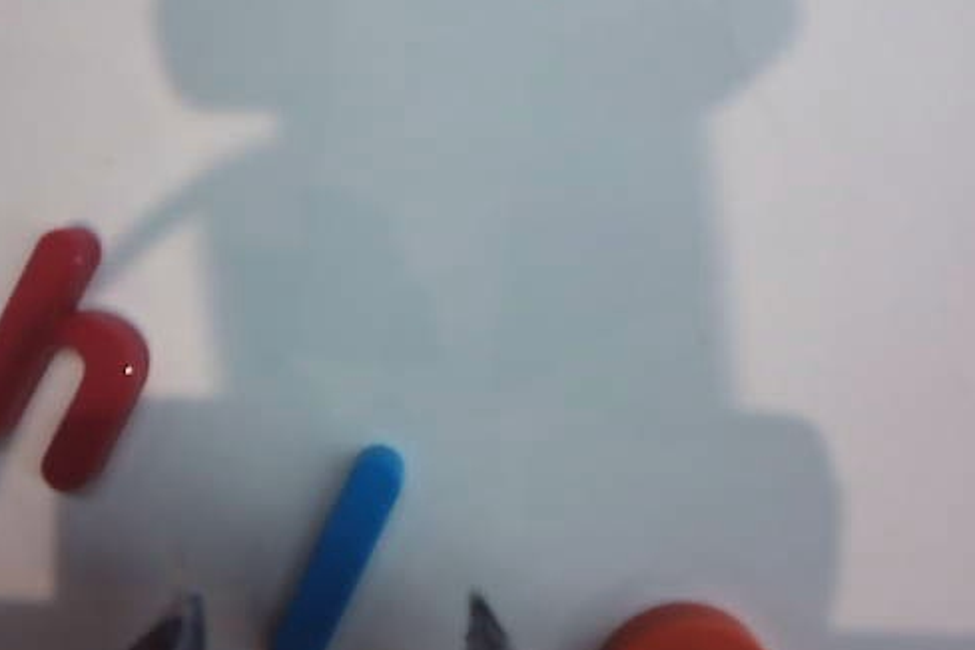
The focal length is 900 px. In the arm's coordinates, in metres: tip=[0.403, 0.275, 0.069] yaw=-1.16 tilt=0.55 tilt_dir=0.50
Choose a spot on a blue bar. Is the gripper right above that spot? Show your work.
Blue bar: pixel (337, 555)
Going straight down, the gripper lands at: (363, 538)
Offset right in the picture ≈ -0.003 m
Offset up in the picture ≈ -0.003 m
Picture right, in the arm's axes = (cos(yaw), sin(yaw)) = (cos(-1.16), sin(-1.16)) = (0.399, -0.917)
Picture up, in the arm's axes = (-sin(yaw), cos(yaw)) = (0.917, 0.399)
Move = offset right · picture right + offset up · picture up = -0.003 · (0.399, -0.917) + (-0.003) · (0.917, 0.399) = (-0.004, 0.002) m
Goal = tip + move = (0.403, 0.275) + (-0.004, 0.002) = (0.399, 0.277) m
Length of the move = √((-0.004)² + 0.002²) = 0.004 m
Lined up (within 0.02 m)? 0.004 < 0.02, so yes
